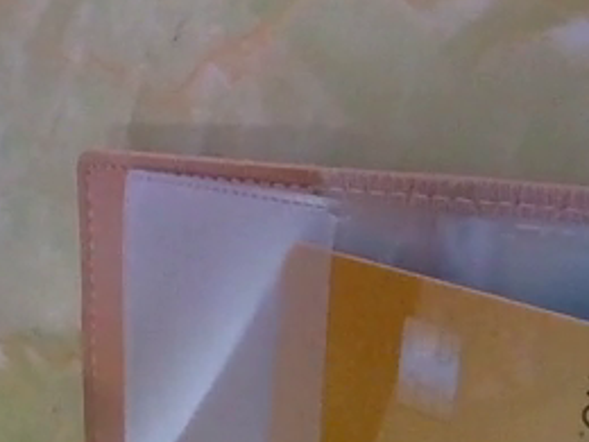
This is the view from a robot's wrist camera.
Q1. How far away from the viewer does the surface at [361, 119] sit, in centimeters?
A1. approximately 12.5 centimetres

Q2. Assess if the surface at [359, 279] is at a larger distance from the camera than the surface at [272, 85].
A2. no

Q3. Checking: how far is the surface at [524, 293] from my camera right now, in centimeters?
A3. approximately 10.4 centimetres

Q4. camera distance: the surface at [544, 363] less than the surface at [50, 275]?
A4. yes

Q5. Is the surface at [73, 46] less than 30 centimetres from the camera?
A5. yes

